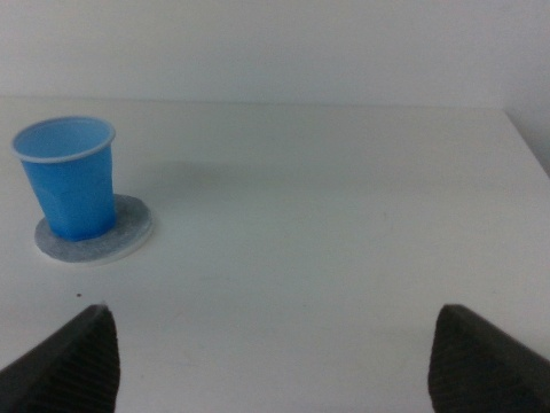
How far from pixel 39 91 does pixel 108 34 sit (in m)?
0.123

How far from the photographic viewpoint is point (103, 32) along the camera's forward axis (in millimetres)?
580

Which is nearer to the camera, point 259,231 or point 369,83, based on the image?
point 259,231

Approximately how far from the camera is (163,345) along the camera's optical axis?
0.307 meters

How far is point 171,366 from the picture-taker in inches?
11.60

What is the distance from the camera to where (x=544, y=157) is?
63.8cm

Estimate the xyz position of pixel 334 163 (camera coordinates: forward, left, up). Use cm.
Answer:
(50.4, -5.7, 4.1)

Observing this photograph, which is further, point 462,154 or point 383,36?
point 383,36

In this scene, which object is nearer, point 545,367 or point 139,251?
point 545,367

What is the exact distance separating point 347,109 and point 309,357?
14.78 inches

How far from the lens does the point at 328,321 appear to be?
32.8cm

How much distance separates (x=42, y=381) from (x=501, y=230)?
396 millimetres

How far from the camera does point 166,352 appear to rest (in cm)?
30.3

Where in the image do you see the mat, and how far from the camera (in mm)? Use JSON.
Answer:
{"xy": [130, 230], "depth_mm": 395}

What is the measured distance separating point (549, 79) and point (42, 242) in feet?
1.781

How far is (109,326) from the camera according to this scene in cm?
10.9

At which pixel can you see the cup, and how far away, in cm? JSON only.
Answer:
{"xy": [69, 176], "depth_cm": 34.0}

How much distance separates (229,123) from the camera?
0.581 metres

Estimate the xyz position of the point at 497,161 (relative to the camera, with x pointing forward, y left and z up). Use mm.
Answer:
(512, -212, 43)
